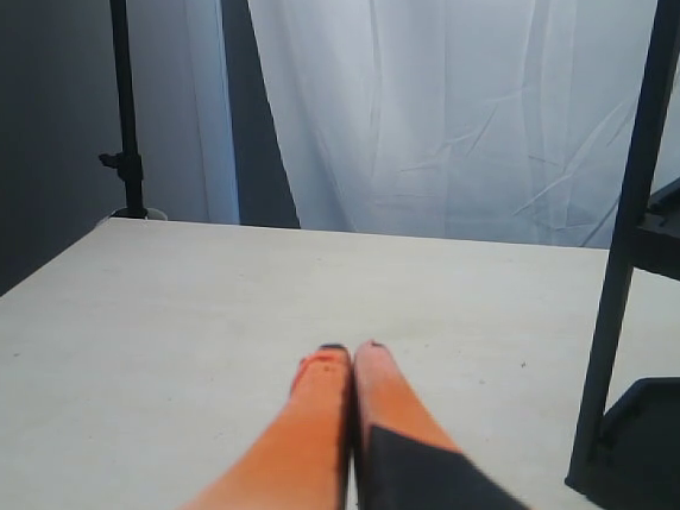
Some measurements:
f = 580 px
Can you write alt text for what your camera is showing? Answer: A gripper with orange fingertips points toward a pale, mostly bare tabletop with dark poles on either side.
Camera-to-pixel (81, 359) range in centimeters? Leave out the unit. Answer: 50.5
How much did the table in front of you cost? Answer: I can't tell the table's price from this picture.
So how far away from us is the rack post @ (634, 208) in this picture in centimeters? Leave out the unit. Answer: 30.3
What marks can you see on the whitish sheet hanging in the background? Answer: Creases and wrinkles
